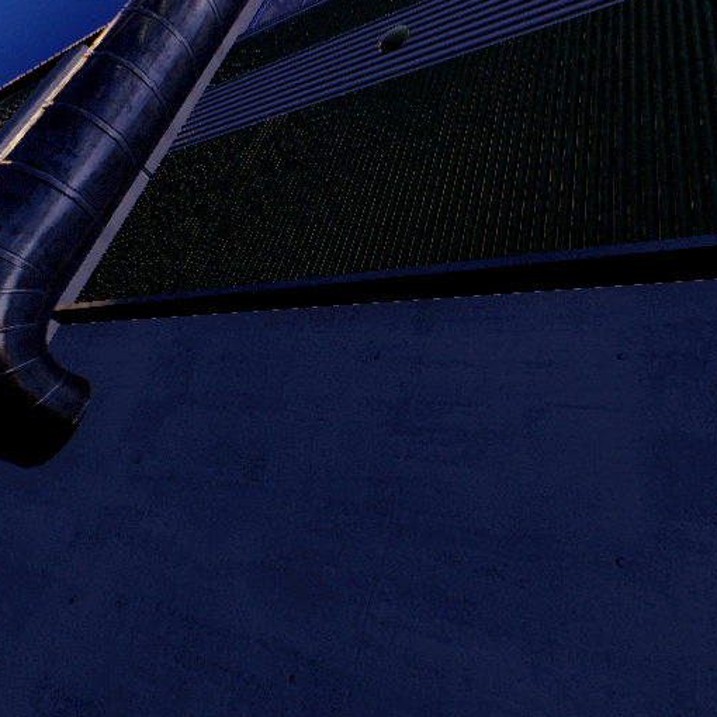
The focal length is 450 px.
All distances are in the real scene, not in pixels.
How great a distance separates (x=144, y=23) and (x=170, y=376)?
4097 mm

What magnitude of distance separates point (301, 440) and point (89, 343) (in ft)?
11.1

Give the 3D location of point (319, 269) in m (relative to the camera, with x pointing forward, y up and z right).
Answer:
(3.91, 0.76, -0.32)

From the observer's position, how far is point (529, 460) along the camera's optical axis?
231cm

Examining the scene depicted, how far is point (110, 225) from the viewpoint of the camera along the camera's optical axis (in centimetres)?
626

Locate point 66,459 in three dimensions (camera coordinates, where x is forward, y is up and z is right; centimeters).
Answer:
(429, -93, -265)

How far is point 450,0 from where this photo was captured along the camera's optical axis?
204 inches

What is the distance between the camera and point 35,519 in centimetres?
406

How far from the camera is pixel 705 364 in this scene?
2126mm

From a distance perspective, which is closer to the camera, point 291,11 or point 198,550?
point 198,550

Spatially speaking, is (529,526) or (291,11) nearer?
(529,526)

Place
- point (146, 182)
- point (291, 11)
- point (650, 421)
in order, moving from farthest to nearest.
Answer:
point (291, 11) → point (146, 182) → point (650, 421)

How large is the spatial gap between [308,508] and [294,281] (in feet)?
5.61

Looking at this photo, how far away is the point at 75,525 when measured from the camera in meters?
3.78

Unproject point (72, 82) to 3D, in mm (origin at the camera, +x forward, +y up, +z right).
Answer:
(4776, 2787, -2875)

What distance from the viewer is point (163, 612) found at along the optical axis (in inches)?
116

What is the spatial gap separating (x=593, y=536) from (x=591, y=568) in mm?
141

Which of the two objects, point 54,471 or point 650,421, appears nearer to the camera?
point 650,421

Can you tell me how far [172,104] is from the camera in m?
5.43

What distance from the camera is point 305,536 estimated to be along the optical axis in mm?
2730

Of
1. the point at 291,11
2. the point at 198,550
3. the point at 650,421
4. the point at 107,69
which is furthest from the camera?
the point at 291,11

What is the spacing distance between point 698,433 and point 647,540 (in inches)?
22.0

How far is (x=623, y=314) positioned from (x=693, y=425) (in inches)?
27.9
